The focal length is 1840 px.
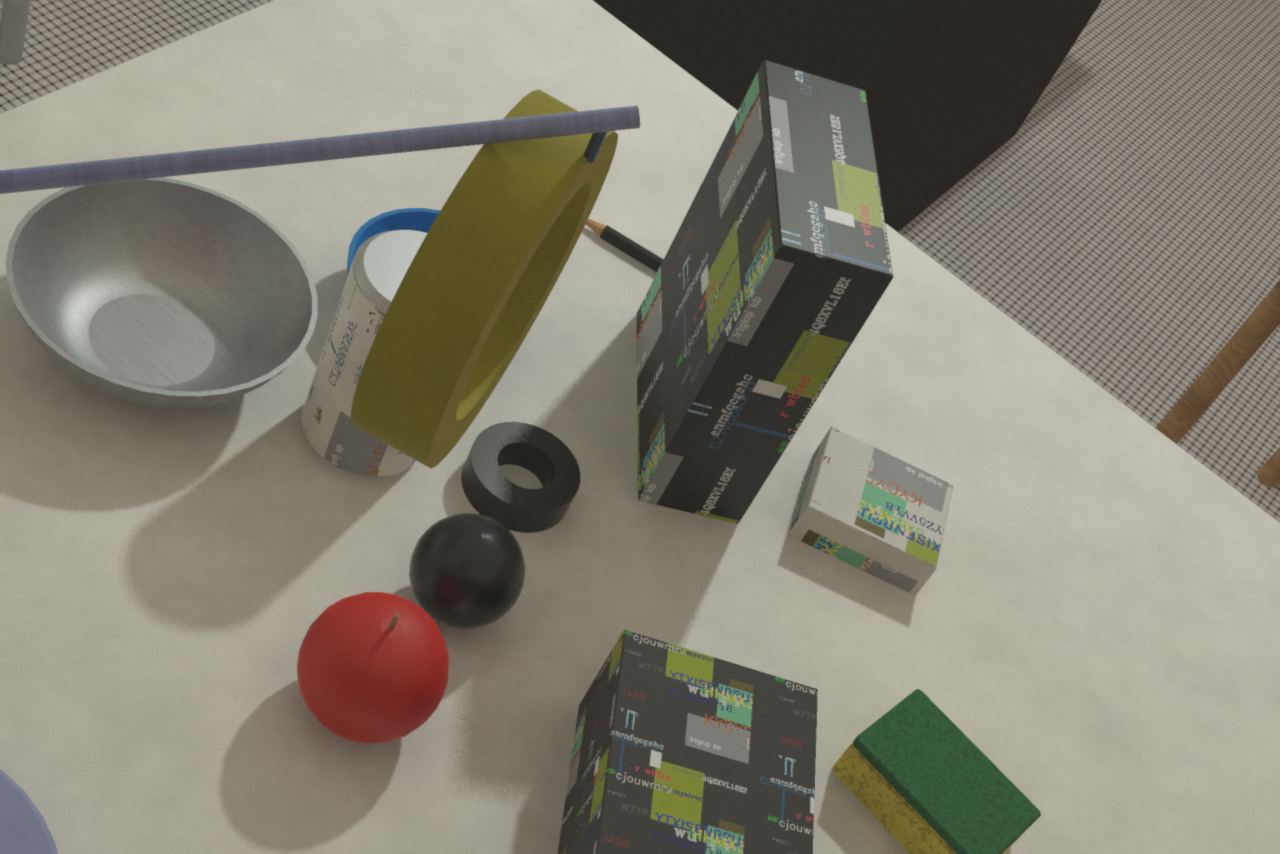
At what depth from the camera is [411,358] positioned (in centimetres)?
46.8

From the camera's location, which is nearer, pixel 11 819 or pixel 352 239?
pixel 11 819

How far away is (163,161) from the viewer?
458 millimetres

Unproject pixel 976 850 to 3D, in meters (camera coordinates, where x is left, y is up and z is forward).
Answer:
(-0.164, -0.206, 0.894)

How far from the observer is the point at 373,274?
2.880 ft

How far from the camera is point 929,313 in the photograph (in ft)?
4.004

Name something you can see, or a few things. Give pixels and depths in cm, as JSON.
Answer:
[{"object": "bowl", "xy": [161, 291], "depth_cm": 98.4}]

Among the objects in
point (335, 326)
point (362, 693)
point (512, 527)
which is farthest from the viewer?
point (512, 527)

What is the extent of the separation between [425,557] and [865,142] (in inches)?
12.43

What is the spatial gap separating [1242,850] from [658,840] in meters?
0.387

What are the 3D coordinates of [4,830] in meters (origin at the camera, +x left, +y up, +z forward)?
(0.258, -0.164, 0.747)

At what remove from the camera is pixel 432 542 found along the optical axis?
88.3 centimetres

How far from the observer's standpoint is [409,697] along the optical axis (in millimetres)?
815

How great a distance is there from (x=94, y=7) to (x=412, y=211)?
122.9 cm

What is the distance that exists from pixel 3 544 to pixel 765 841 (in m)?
0.375

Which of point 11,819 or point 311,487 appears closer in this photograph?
point 11,819

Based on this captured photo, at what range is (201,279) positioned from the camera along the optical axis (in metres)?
0.992

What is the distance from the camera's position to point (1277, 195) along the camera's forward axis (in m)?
2.809
